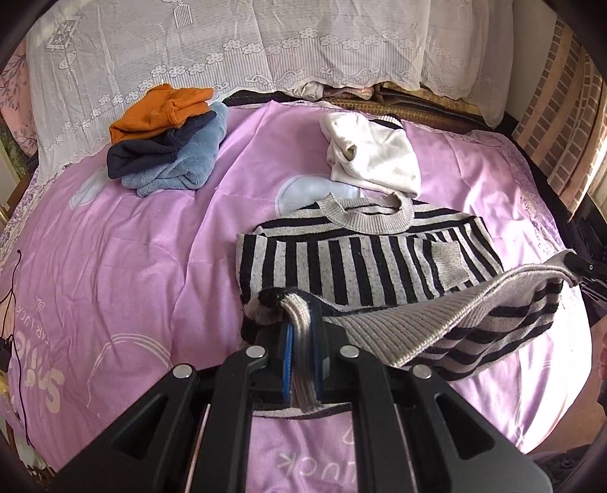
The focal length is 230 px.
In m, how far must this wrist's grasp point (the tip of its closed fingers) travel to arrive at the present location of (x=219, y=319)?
0.152

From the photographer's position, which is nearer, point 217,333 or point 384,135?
point 217,333

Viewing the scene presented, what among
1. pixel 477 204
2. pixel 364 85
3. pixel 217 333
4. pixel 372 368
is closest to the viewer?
pixel 372 368

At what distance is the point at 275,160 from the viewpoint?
43.8 cm

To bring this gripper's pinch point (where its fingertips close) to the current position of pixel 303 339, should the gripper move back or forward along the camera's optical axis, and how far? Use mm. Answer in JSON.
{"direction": "back", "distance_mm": 35}

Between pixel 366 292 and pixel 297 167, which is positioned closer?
pixel 366 292

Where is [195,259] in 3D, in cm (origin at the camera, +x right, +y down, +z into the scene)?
(-14.0, 1.4, 29.0)

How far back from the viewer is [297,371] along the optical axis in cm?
9.5

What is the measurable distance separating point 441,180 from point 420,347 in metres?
0.453

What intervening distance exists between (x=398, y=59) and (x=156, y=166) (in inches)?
26.52

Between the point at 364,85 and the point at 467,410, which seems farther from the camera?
the point at 364,85

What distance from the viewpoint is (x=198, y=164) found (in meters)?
0.356

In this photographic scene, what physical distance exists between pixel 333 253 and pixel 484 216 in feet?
1.178

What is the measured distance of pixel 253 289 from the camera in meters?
0.251

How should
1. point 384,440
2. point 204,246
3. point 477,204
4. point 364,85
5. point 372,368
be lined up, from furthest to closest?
point 364,85 → point 477,204 → point 204,246 → point 372,368 → point 384,440

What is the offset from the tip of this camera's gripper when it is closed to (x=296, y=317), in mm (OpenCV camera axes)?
(-2, -5, -31)

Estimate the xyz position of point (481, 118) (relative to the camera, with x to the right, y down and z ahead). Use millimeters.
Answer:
(683, -493, 574)

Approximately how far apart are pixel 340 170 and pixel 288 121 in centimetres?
23.8

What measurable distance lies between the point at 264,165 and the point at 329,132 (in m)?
0.154

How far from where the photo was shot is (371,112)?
2.020ft

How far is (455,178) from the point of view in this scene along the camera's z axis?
43.1 centimetres

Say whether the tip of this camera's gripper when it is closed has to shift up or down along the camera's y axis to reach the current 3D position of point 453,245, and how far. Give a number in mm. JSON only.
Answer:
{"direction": "up", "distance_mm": 41}

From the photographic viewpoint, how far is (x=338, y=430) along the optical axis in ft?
0.582

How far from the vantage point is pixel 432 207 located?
1.183ft

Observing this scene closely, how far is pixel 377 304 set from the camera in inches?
9.75

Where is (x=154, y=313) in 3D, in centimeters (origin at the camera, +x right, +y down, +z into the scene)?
(-17.7, 7.8, 23.6)

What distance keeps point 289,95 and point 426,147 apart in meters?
0.429
